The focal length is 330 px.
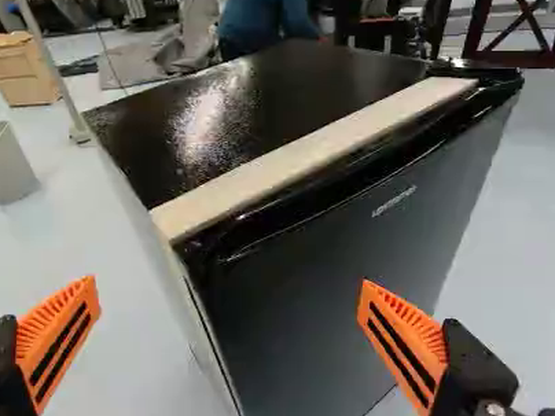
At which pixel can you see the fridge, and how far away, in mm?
(330, 295), 394 mm

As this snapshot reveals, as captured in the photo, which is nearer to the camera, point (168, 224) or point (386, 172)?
point (168, 224)

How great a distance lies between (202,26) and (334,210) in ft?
10.761

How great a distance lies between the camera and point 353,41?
1.628 m

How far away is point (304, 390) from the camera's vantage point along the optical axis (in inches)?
19.95

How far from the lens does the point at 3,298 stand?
3.810ft

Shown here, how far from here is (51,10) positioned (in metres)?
5.931

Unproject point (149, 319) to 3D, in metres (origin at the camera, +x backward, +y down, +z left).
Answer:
(-1.071, 0.383, 0.441)

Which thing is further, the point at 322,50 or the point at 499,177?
the point at 499,177

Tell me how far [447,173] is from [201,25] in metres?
3.212

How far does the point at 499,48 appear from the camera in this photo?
74.77 inches

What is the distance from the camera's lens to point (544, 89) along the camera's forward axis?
2.198 meters

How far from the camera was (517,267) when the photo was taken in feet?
3.892

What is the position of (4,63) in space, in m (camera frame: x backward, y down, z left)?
(-2.544, -1.257, 2.357)

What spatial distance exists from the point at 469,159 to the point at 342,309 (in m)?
0.245

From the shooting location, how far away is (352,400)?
27.58 inches

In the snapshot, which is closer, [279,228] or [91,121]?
[279,228]
